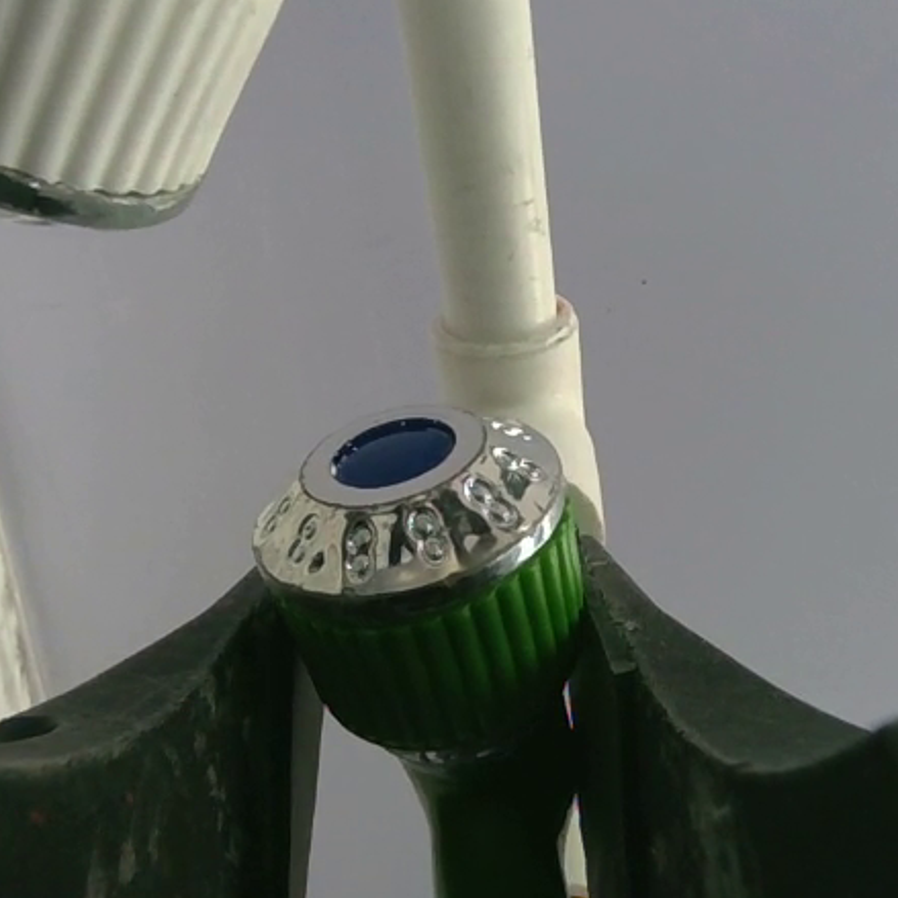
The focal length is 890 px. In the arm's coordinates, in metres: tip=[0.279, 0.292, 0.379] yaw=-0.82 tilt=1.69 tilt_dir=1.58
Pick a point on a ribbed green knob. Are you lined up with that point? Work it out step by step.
Ribbed green knob: pixel (436, 626)
Spot straight below the gripper: left of the image
Gap right in the image ~ -0.001 m
Gap up in the image ~ -0.054 m
Image right, in the arm's axes = (cos(yaw), sin(yaw)) = (cos(-0.82), sin(-0.82)) = (0.682, -0.731)
Image up, in the arm's axes = (-sin(yaw), cos(yaw)) = (0.731, 0.682)
Move = gap right * image right + gap up * image up = -0.001 * (0.682, -0.731) + (-0.054) * (0.731, 0.682) = (-0.040, -0.036) m
Goal = tip + move = (0.279, 0.292) + (-0.040, -0.036) = (0.239, 0.256) m
Distance to move = sqrt((-0.040)**2 + (-0.036)**2) = 0.054 m
Lined up (within 0.02 m)? 0.054 >= 0.02, so no
